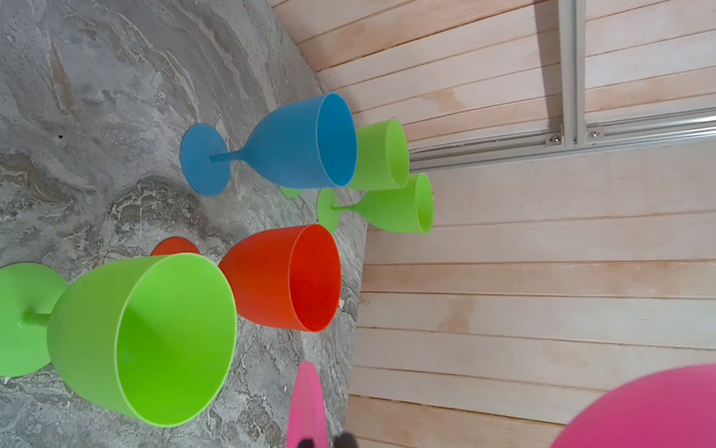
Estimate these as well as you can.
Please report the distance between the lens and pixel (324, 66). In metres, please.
0.728 m
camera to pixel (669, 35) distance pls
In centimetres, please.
62.7 cm
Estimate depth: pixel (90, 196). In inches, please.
13.5 in
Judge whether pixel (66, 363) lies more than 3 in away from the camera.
Yes
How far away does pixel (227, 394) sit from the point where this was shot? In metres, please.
0.480 m
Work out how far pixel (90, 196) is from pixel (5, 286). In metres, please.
0.090 m
